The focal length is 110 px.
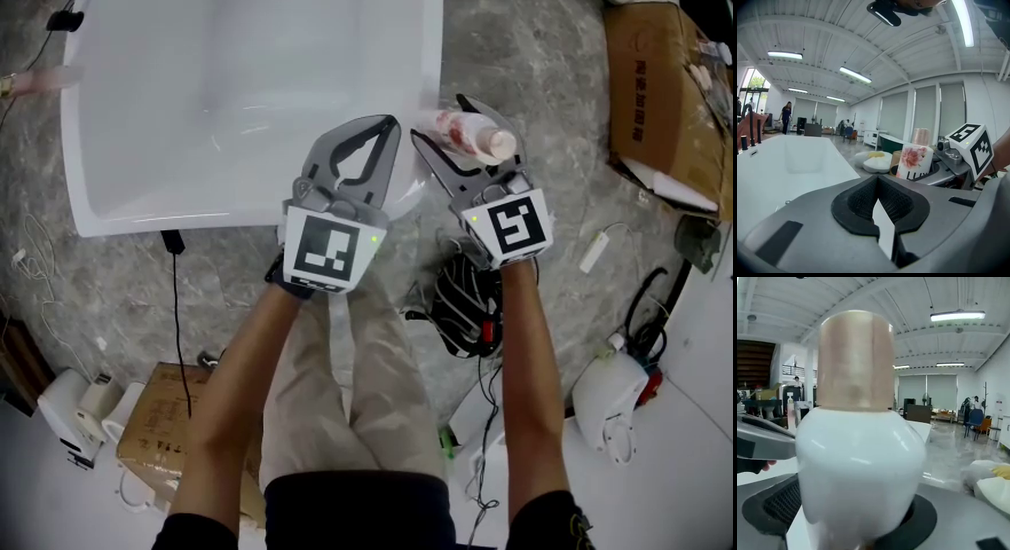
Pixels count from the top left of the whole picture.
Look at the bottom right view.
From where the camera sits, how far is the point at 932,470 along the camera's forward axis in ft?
4.394

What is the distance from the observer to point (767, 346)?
201.7 centimetres

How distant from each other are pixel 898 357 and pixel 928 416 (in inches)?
150.17

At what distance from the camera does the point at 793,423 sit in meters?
0.564

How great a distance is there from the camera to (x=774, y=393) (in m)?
2.080

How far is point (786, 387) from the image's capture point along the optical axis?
2.537 meters

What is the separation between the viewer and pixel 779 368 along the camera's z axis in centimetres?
222.7

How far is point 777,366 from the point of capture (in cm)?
229.2

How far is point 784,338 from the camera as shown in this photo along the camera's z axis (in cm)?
204.9

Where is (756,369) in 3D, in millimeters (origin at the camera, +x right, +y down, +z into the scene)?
(-3863, -1692, 2200)

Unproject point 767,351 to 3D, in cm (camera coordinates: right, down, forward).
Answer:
(-313.3, -212.6, 212.4)

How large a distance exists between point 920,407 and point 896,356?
3.556 metres

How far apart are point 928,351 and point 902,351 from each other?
1.047 metres

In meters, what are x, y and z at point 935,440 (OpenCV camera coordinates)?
(1.517, 0.608, 2.557)

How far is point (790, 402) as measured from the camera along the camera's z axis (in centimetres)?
54.9

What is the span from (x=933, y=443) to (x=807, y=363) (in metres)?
4.110

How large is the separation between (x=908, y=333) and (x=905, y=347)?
1.049 m
